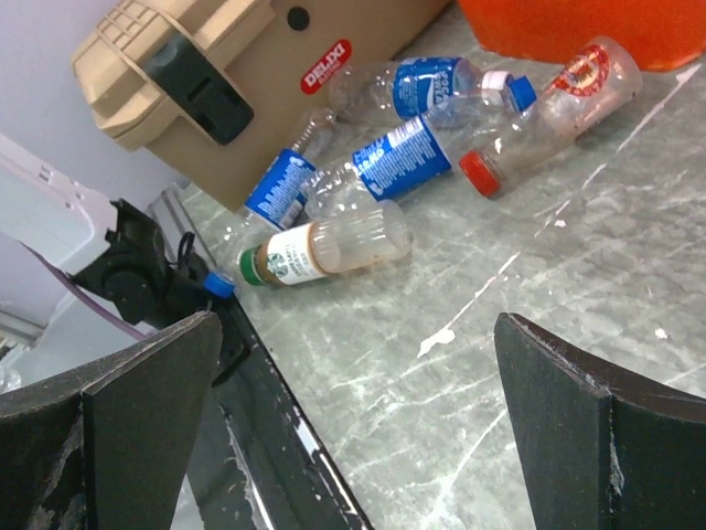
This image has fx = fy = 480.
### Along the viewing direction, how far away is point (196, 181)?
21.4 in.

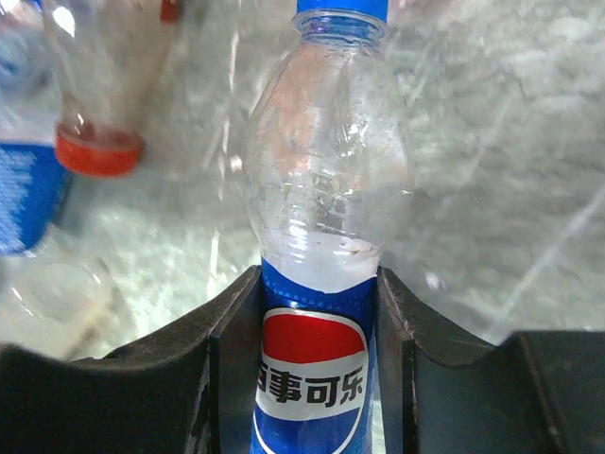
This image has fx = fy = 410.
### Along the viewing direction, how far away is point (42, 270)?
9.9 in.

